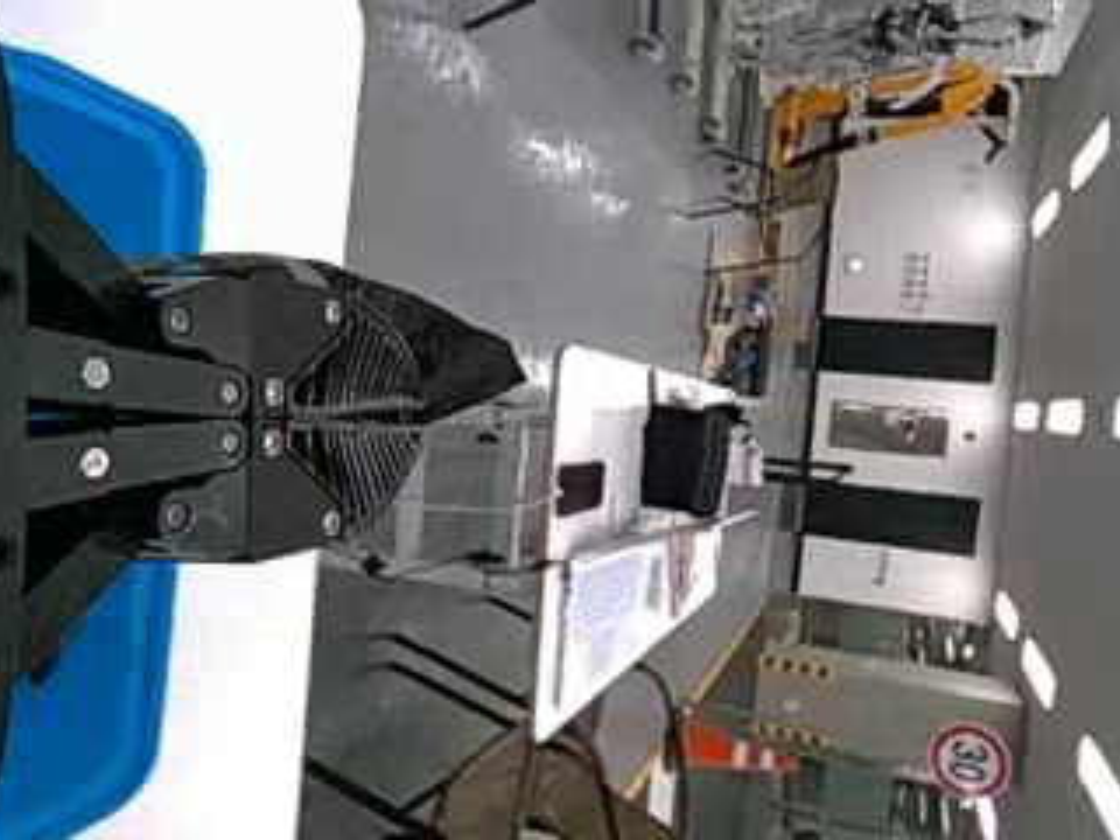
The distance of the round red-rimmed sign at (967, 747) from the orange-and-white cone at (715, 750) is about 1.48 m.
The breadth of the round red-rimmed sign at (967, 747) is about 0.45 m.
The camera's distance to the orange-and-white cone at (715, 750) comes out to 4.45 m.
The camera's distance to the round red-rimmed sign at (967, 747) comes out to 4.42 m.
